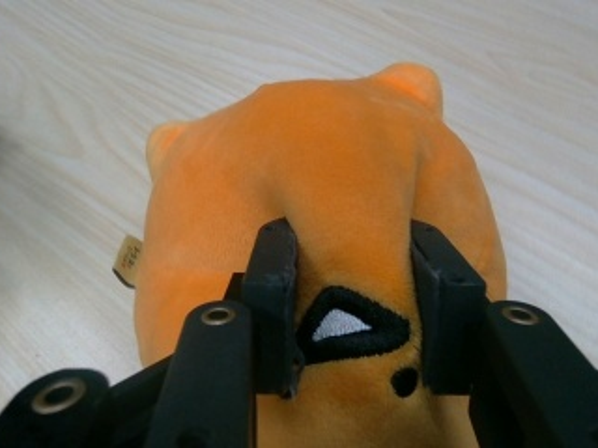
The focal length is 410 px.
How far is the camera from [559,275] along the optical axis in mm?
181

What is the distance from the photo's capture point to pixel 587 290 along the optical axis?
0.177m

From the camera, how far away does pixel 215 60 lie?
25.8 cm

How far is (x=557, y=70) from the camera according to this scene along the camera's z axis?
8.98 inches

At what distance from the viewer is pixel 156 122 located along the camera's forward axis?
0.242 meters

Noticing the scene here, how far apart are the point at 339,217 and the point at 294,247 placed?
0.011 meters

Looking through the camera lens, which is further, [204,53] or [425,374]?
[204,53]

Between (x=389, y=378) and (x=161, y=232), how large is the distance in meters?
0.071

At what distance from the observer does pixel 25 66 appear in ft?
0.898

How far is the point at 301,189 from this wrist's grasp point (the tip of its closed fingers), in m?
0.027

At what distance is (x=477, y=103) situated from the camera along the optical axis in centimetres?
22.4

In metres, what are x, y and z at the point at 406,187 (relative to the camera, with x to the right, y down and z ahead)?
(0.025, -0.009, 0.095)

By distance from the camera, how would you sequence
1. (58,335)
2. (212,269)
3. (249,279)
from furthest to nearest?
(58,335) → (212,269) → (249,279)

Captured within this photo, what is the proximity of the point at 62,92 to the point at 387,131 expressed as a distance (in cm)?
24.1

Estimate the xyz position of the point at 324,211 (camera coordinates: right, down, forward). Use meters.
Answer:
(0.006, -0.003, 0.088)

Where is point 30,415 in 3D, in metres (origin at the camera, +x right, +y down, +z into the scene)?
(-0.034, 0.025, 0.053)

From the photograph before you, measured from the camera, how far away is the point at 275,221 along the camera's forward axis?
0.096 m

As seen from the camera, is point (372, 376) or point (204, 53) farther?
point (204, 53)

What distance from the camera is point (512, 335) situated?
2.50 inches

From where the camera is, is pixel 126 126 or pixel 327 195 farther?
pixel 126 126

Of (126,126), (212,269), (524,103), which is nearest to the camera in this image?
(212,269)

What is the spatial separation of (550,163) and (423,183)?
0.443ft

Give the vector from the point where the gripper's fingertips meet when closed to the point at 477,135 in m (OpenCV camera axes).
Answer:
(0.084, -0.054, 0.103)

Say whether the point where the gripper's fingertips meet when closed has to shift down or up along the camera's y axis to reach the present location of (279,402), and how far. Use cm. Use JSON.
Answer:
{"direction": "down", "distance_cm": 3.0}

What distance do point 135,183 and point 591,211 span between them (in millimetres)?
235

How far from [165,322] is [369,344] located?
4.8 cm

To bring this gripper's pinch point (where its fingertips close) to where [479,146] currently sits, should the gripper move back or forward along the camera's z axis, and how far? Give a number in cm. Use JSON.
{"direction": "forward", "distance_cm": 10.0}
